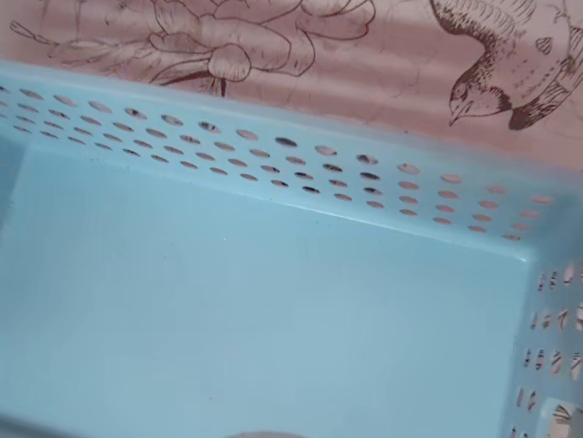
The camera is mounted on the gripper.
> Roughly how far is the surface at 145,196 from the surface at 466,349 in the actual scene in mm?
173mm
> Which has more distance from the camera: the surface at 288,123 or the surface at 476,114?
The surface at 476,114
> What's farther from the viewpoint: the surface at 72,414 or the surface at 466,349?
The surface at 72,414
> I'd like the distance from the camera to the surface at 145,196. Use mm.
269mm
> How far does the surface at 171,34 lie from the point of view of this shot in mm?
290mm
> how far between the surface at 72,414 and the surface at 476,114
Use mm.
242mm
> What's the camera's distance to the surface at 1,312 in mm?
276mm
